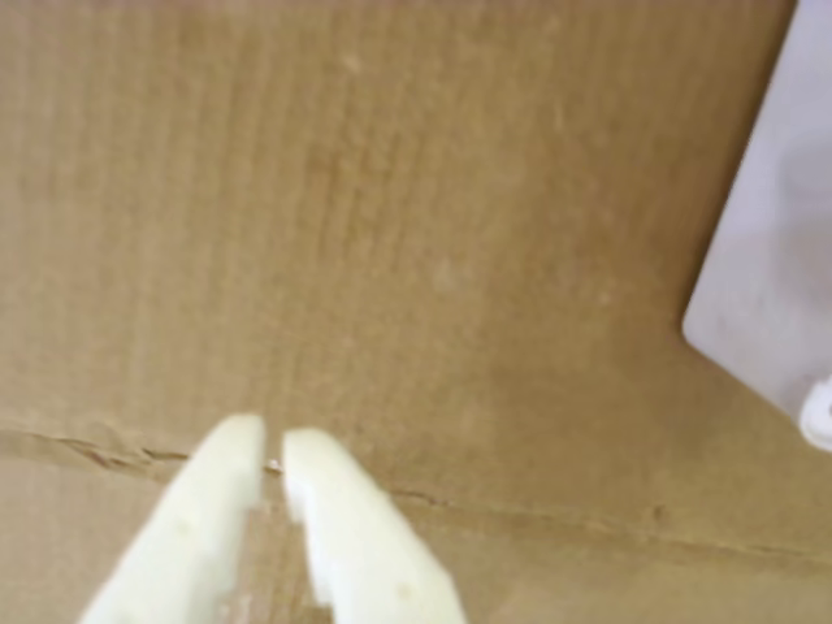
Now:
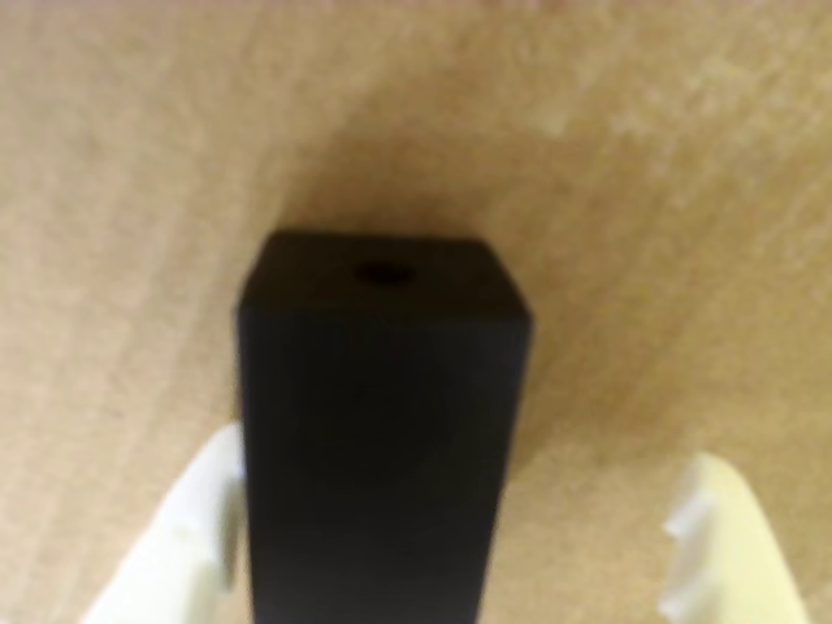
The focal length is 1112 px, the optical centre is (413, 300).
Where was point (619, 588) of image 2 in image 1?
out of view
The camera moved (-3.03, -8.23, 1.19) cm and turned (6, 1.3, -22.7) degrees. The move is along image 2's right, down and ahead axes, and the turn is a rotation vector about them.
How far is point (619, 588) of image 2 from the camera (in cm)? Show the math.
Match in image 1: out of view, so can't triangulate
Depth by eye: about 13.6 cm
